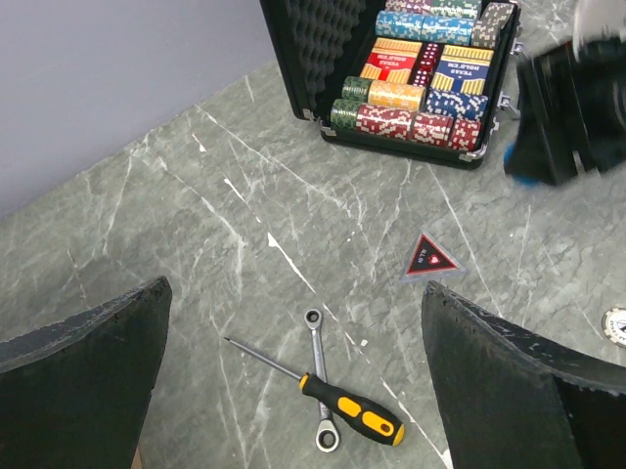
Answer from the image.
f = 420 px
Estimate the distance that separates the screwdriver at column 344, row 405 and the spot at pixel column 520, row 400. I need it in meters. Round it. 0.33m.
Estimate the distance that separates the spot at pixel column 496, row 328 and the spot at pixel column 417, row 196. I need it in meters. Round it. 0.42m.
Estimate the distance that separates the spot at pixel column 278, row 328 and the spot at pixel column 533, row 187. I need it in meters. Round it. 0.34m.
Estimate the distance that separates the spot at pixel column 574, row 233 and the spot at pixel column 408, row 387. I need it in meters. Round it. 0.25m.
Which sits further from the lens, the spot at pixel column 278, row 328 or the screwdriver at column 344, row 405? The spot at pixel column 278, row 328.
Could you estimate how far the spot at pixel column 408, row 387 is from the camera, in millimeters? 403mm.
